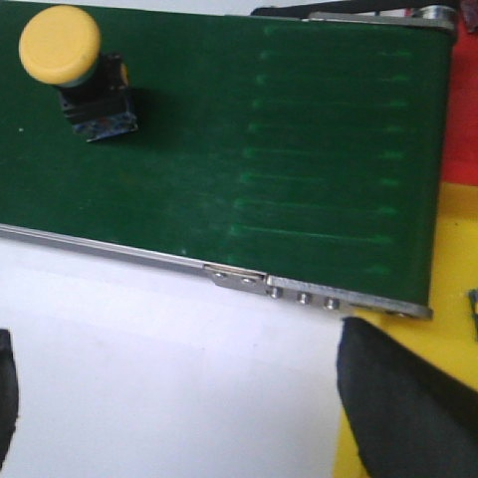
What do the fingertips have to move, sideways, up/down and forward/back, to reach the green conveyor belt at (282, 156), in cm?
5.6 cm to the right, 1.3 cm up, 16.5 cm forward
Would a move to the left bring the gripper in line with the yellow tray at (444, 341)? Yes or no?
no
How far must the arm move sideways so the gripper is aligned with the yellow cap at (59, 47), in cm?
5.4 cm to the left
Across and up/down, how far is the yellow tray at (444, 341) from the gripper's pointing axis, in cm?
15.8 cm to the right, 9.5 cm down
